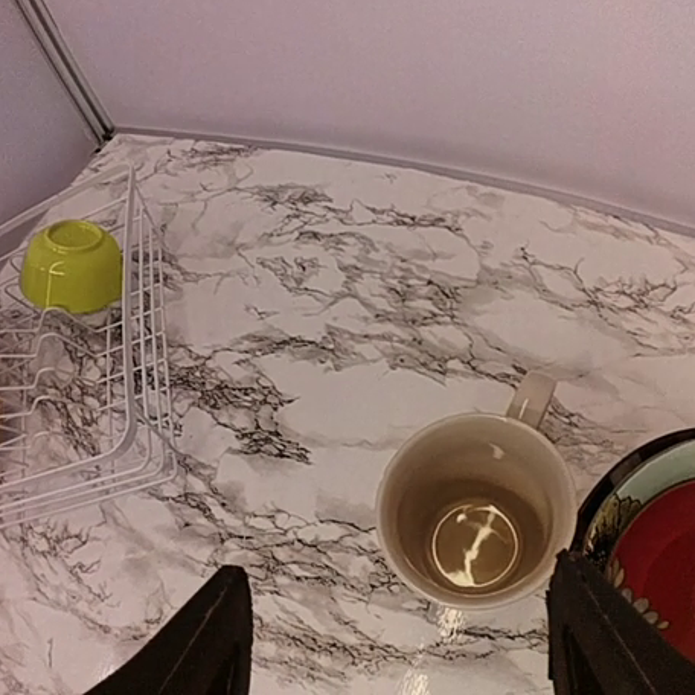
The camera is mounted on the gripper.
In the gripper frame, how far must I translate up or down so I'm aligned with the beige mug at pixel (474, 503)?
170 mm down
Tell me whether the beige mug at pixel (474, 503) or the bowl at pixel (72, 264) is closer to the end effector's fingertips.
beige mug
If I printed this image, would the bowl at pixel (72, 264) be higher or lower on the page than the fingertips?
higher
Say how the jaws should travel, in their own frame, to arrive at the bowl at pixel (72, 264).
288 mm left, 45 mm down, 339 mm forward
